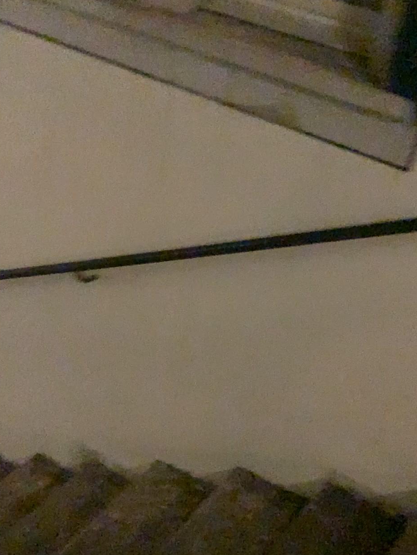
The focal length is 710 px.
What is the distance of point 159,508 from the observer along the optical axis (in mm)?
2442

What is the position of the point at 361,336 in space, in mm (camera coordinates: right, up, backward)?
(426, -166, -1975)

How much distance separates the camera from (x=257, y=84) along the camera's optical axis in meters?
1.85

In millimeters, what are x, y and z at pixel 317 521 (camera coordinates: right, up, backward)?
(326, -731, -2110)

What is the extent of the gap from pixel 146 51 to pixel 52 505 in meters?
1.67

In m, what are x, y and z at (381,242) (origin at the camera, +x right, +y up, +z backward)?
(0.45, 0.09, -1.83)

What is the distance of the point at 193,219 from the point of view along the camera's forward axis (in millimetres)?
2144

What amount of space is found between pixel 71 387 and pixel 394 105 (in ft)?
5.63

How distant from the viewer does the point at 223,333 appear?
2.27 meters

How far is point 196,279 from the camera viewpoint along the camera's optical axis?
7.37 ft

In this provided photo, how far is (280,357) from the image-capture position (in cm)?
217

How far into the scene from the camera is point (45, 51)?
218 centimetres

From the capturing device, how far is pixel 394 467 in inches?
82.1

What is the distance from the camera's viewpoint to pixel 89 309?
2.58 meters

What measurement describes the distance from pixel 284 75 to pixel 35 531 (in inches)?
70.0

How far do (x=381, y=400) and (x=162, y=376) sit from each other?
0.81 meters

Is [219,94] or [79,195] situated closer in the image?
[219,94]

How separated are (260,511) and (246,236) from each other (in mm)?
896

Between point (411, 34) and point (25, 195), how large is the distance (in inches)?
57.1
